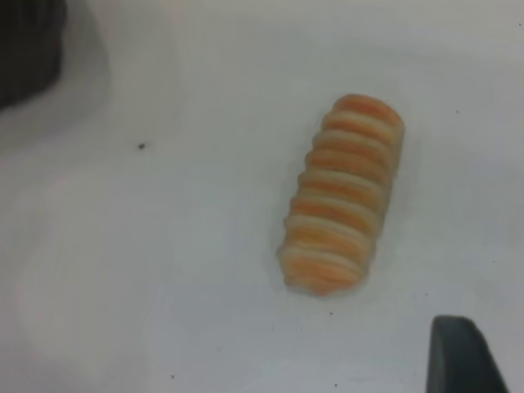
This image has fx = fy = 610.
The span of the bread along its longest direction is 14.3 cm.
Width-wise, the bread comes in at 6.3 cm.
